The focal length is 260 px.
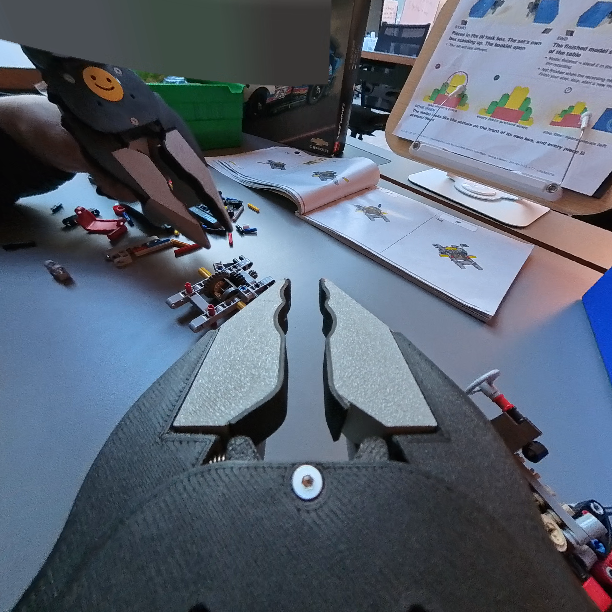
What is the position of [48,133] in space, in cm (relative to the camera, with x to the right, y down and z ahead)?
(-22.7, -15.2, 22.6)

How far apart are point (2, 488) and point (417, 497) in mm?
208

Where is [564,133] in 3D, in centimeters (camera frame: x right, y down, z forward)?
(33.0, -22.0, 32.7)

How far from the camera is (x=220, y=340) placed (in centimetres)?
9.0

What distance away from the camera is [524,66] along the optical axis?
0.341 m

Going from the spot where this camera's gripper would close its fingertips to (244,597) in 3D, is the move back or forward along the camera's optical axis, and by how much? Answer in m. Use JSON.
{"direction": "back", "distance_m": 0.116}

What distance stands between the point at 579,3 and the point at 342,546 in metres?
0.587

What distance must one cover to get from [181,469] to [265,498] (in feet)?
0.068

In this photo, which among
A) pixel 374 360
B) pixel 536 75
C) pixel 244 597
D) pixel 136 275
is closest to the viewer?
pixel 244 597

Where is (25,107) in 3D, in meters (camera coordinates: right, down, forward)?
(-0.245, -0.172, 0.223)

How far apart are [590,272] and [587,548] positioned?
363 millimetres

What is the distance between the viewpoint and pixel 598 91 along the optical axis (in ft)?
1.016

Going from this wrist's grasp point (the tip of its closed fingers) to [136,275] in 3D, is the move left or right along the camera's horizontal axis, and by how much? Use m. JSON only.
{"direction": "left", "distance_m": 0.166}

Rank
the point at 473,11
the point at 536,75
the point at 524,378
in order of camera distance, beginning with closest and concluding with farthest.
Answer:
the point at 524,378 → the point at 536,75 → the point at 473,11

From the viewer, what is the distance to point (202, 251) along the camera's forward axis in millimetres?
289

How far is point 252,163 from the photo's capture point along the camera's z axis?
481 mm

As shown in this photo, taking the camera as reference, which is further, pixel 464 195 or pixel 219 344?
pixel 464 195

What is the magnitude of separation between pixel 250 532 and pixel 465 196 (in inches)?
22.72

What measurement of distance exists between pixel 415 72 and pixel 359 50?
129 millimetres

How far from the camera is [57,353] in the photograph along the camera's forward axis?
18.9cm

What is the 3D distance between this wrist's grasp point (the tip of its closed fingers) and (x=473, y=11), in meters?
0.513

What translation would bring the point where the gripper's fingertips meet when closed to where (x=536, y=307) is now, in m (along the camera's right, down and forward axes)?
(0.249, 0.016, 0.124)

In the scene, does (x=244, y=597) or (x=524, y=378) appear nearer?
(x=244, y=597)

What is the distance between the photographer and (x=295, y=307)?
244 mm

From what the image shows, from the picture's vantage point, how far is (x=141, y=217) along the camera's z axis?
32.4 centimetres

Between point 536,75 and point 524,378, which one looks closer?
point 524,378

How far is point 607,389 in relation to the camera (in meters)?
0.214
